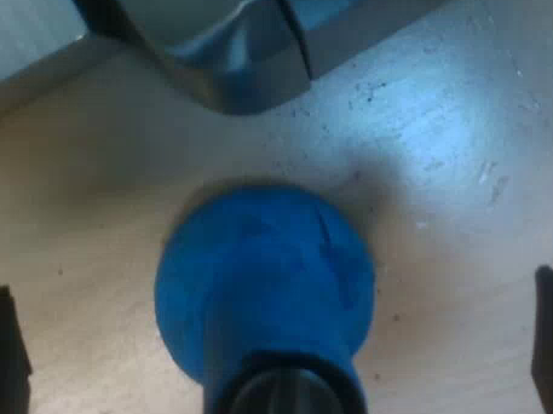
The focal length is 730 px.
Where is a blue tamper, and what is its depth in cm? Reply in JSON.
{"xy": [264, 279], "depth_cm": 14.0}
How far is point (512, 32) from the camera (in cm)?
17.1
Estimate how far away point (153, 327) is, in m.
0.176
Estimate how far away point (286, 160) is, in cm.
17.2
